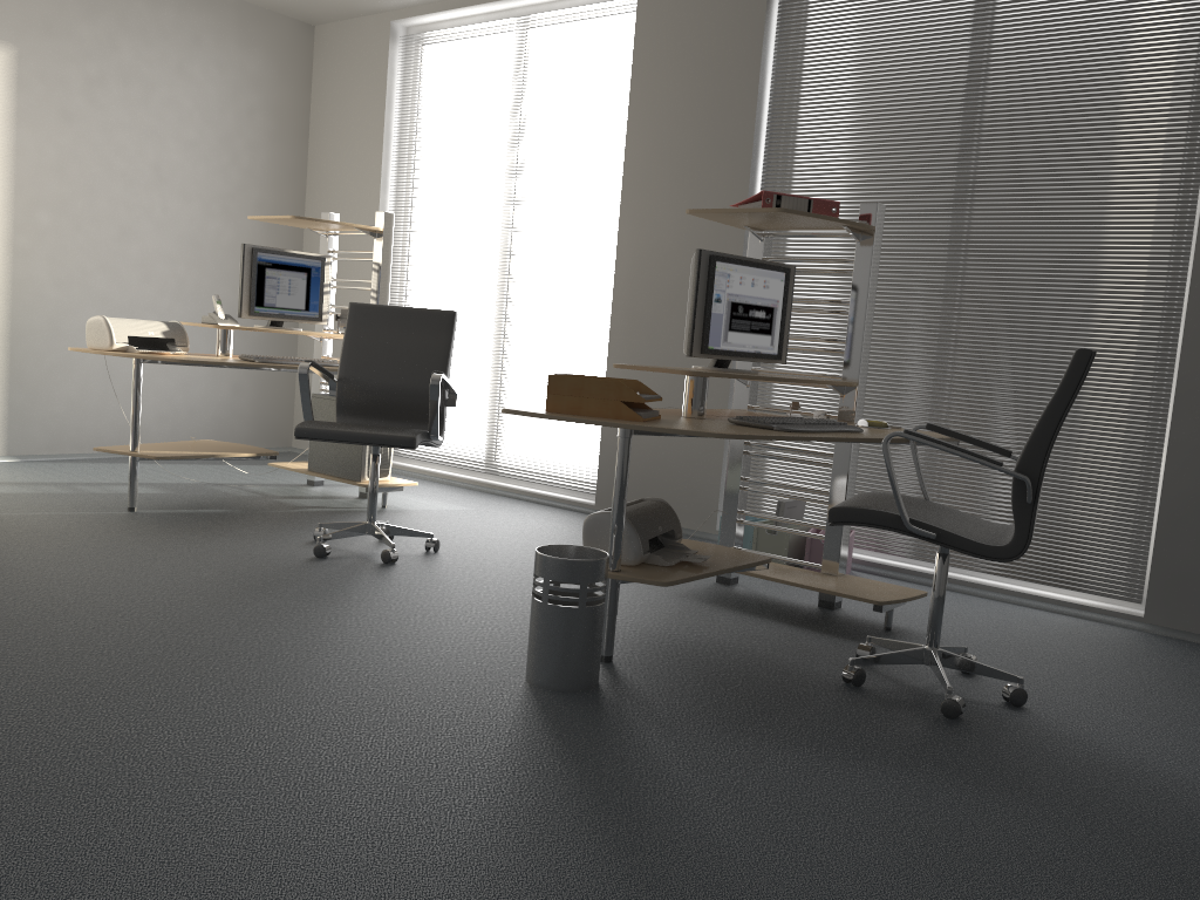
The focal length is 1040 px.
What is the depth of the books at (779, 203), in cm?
389.2
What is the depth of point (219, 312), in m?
5.17
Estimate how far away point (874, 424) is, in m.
3.81
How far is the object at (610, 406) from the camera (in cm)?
323.1
